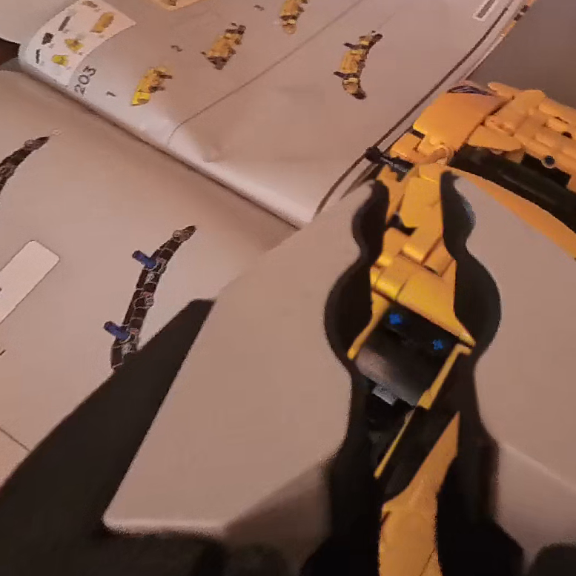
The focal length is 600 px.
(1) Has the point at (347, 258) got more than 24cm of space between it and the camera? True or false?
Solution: False
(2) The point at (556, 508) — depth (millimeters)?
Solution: Approximately 63mm
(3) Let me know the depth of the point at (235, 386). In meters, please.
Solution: Approximately 0.084m
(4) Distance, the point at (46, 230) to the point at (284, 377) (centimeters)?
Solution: Approximately 21.9cm
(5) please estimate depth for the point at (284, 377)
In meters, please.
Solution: Approximately 0.084m
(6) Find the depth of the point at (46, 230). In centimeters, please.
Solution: Approximately 27.8cm
